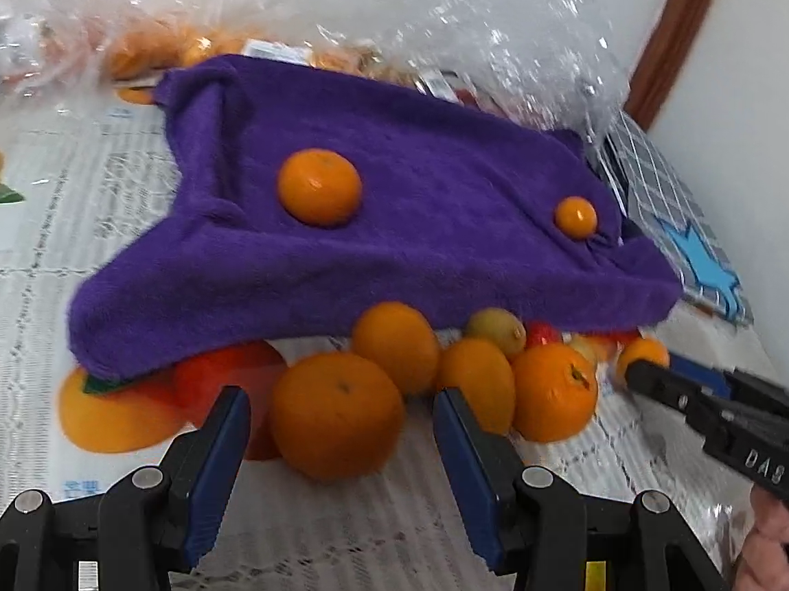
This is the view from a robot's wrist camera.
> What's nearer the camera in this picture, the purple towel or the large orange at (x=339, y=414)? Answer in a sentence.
The large orange is nearer the lens.
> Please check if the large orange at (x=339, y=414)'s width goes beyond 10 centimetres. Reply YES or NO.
NO.
